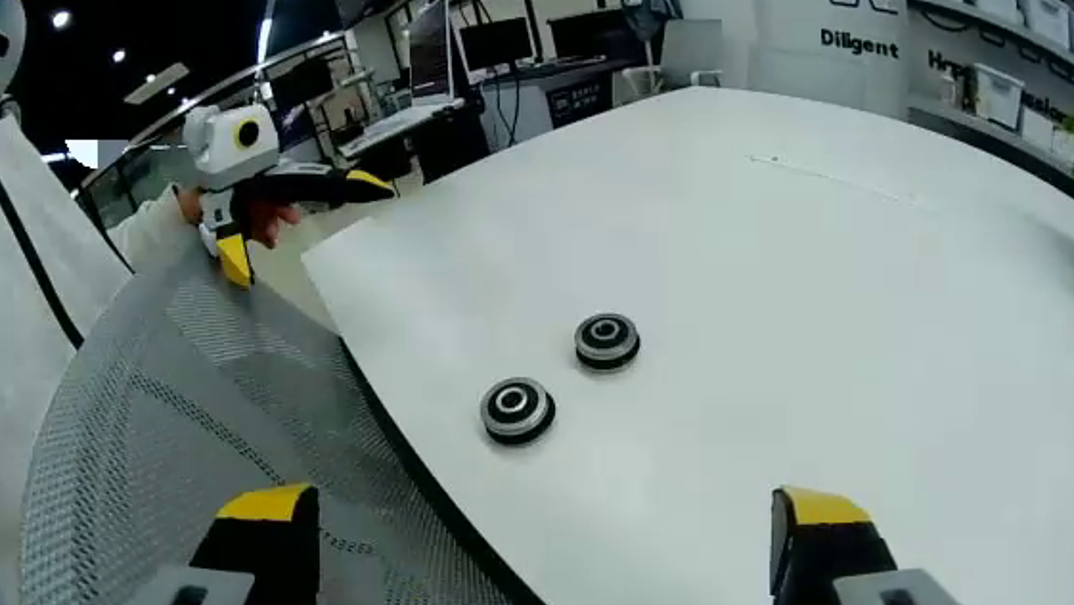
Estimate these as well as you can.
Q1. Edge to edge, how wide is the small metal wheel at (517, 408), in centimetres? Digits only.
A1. 4.2

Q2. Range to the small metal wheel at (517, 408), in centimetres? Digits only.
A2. 22.8

